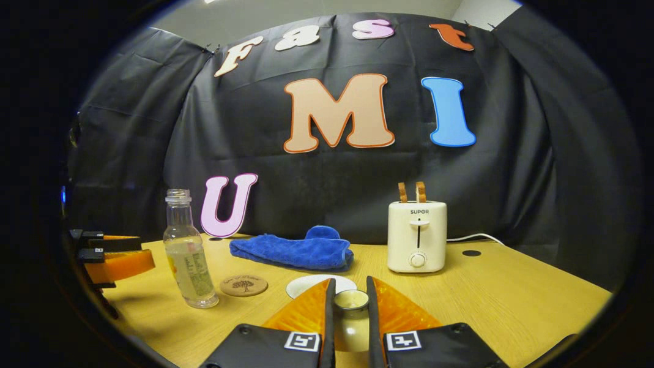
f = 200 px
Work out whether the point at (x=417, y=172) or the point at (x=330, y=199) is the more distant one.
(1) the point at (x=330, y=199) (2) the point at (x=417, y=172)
1

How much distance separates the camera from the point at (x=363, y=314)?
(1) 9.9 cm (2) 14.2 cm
1

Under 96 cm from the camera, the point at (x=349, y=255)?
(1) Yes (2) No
1

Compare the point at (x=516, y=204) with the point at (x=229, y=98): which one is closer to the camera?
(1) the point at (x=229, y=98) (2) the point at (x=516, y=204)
2

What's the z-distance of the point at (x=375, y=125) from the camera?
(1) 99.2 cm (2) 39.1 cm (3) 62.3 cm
3

